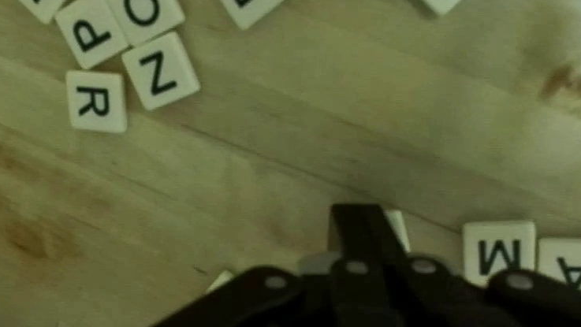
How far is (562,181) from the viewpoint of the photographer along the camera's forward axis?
16.2 centimetres

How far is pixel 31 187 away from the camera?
0.200m

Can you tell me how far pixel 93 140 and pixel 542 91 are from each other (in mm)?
135

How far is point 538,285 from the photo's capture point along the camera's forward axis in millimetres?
121

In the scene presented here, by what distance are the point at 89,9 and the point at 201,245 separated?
83mm

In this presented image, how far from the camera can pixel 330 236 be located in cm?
16.2

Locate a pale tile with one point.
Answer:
[398, 228]

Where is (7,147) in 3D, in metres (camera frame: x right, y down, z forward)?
(-0.099, -0.006, 0.196)

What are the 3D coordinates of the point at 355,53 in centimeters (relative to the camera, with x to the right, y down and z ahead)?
(1.7, -3.0, 16.2)

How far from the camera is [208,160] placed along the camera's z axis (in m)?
0.182

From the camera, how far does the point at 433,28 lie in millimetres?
156

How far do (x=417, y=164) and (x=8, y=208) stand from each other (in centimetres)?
14.5

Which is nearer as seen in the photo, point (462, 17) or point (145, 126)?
point (462, 17)

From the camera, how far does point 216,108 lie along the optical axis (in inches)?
6.91

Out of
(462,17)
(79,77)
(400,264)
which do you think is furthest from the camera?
(79,77)

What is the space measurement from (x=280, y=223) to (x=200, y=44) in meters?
0.060

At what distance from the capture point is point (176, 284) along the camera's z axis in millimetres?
200

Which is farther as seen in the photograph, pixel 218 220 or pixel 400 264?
pixel 218 220
